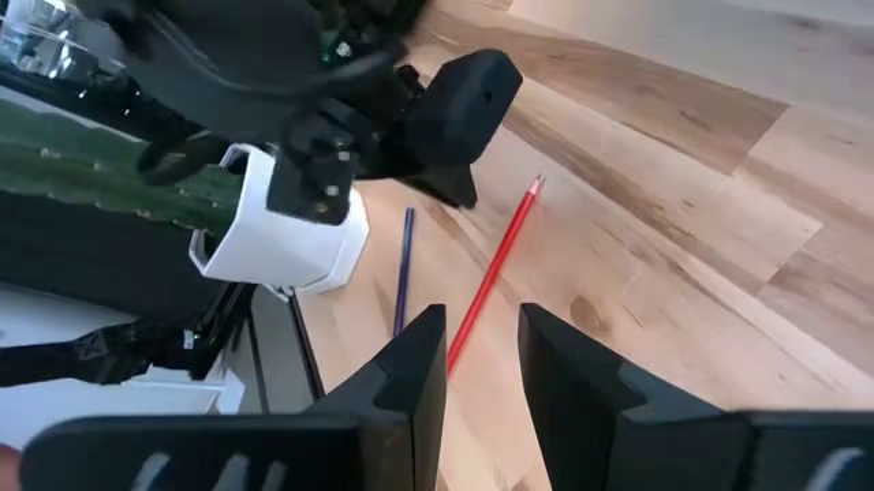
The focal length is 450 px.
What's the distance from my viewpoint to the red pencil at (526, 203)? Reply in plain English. The camera is separated from the red pencil at (526, 203) by 0.332 m.
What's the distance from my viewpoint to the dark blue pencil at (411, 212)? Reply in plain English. The camera is separated from the dark blue pencil at (411, 212) by 0.438 m.
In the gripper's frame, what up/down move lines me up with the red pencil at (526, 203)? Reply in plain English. The up/down move of the end effector in its own frame that lines it up with the red pencil at (526, 203) is 0.031 m down.
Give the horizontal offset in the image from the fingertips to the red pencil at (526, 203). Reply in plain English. To be in line with the red pencil at (526, 203), the fingertips should slide 0.050 m right.
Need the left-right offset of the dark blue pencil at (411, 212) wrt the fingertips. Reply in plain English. The TCP must translate sideways to align with the dark blue pencil at (411, 212), by 0.044 m left.
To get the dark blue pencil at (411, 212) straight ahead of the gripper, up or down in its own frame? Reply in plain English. For pointing at the dark blue pencil at (411, 212), the required vertical shift in the end effector's frame is down.
